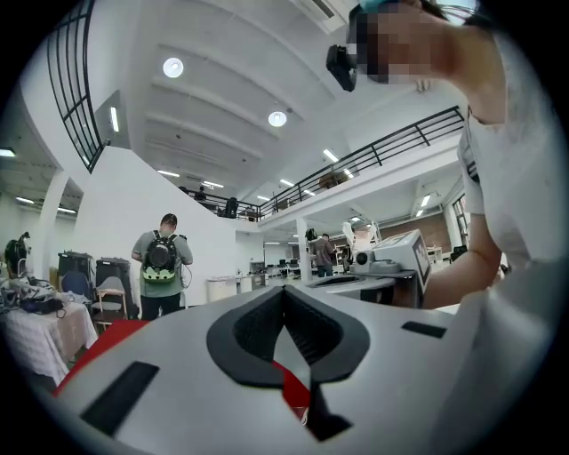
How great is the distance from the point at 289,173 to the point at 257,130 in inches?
80.15

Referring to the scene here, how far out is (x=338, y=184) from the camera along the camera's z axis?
3.50 meters

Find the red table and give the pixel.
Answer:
(102,343)

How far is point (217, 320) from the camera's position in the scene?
0.198 feet

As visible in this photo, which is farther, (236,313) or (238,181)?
(238,181)

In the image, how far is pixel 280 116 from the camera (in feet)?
10.85

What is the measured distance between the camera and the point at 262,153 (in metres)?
5.02

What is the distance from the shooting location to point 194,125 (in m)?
3.39

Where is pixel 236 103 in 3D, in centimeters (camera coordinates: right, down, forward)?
(-145.3, -371.4, 311.8)

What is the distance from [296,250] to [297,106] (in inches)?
211.08

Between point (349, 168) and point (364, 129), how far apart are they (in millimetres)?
1278

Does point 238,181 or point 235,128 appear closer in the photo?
point 235,128

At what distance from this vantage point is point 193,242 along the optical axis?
277.2 cm

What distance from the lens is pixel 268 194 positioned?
6319 millimetres

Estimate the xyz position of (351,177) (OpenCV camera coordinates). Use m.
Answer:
(1.860, -1.318, 3.340)

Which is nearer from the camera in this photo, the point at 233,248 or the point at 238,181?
the point at 233,248

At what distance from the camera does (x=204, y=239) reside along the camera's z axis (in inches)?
118.79

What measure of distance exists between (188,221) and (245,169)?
12.560 ft
